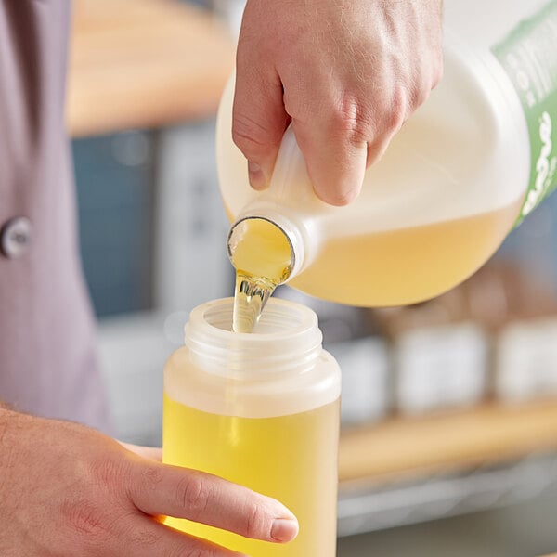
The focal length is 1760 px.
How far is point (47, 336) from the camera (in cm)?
113.0
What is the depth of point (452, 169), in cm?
86.5
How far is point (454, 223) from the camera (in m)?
0.875
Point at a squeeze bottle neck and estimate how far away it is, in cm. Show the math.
Location: (257, 347)
Edge pixels: (185, 340), (321, 341)
Span in pixels = sqrt((321 - 185)^2 + (341 - 340)^2) = 136 px
Physical span: about 6.1 cm
Depth = focal length * physical span / span in pixels = 1760 * 6.1 / 136 = 78.9 cm
